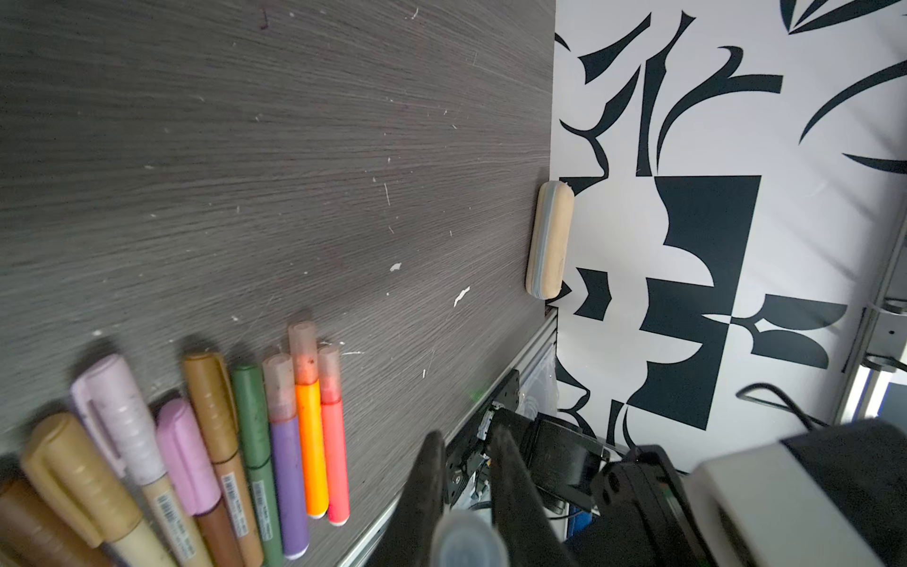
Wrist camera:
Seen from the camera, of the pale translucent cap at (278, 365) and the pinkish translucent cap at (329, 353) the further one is the pinkish translucent cap.
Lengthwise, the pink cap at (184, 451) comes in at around 6 centimeters.
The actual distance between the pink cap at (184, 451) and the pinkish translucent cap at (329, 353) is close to 8 centimeters.
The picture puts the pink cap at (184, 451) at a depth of 15 centimeters.
